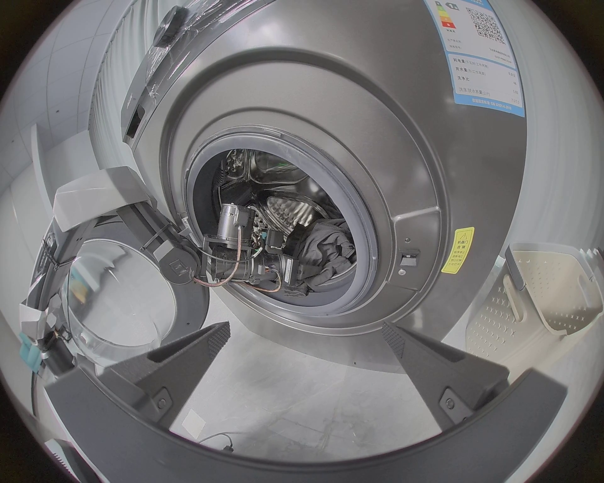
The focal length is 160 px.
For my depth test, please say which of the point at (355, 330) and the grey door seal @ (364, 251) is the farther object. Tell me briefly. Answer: The point at (355, 330) is further.
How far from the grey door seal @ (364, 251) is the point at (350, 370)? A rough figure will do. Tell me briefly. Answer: Estimated: 479mm.
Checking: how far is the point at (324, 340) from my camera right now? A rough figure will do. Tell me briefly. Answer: 349mm from the camera.
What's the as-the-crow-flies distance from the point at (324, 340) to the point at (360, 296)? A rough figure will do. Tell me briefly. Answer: They're about 214mm apart.
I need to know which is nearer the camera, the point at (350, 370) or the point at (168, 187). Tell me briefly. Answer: The nearer one is the point at (168, 187).
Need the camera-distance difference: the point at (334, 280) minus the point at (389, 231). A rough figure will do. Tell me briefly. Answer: Roughly 170mm farther from the camera.
